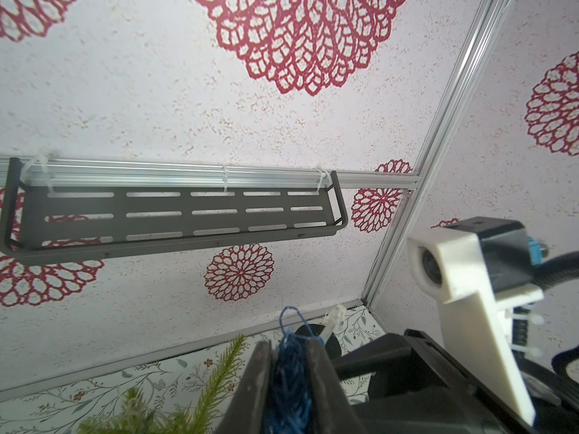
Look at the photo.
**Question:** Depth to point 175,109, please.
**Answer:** 0.364 m

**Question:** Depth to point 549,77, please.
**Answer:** 0.426 m

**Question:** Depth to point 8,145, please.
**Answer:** 0.321 m

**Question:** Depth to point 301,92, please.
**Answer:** 0.424 m

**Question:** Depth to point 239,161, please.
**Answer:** 0.439 m

